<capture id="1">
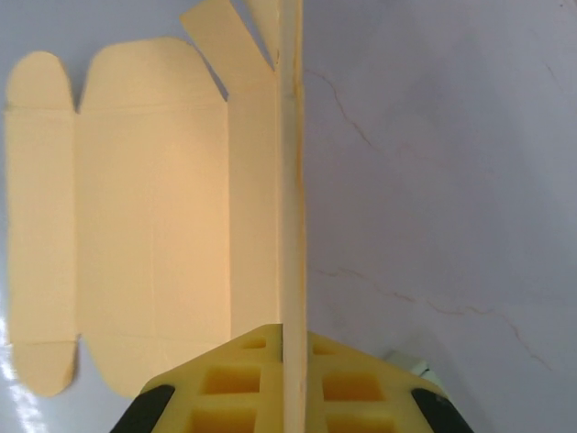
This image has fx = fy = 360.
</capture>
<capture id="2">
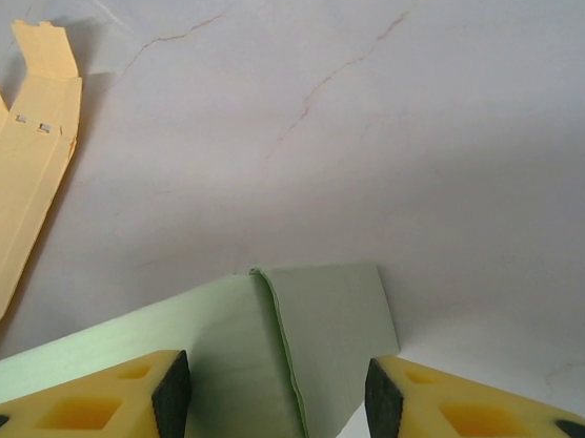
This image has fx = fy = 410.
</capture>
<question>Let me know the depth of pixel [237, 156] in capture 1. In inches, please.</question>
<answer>It's roughly 8.8 inches from the lens.</answer>
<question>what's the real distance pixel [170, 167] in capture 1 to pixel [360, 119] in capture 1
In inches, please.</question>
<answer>~6.2 inches</answer>
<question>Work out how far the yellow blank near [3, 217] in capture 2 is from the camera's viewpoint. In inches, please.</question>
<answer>I'd say 13.2 inches.</answer>
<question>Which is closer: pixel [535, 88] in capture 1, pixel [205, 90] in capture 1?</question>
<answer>It's pixel [205, 90] in capture 1.</answer>
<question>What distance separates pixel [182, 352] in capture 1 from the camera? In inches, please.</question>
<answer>Maybe 8.6 inches.</answer>
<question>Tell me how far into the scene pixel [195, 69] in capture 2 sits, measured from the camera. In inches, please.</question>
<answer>It's about 10.7 inches away.</answer>
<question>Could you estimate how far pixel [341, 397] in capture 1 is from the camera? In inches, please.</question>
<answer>Roughly 2.9 inches from the viewpoint.</answer>
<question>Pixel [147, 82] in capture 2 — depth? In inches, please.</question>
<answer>Looks like 11.5 inches.</answer>
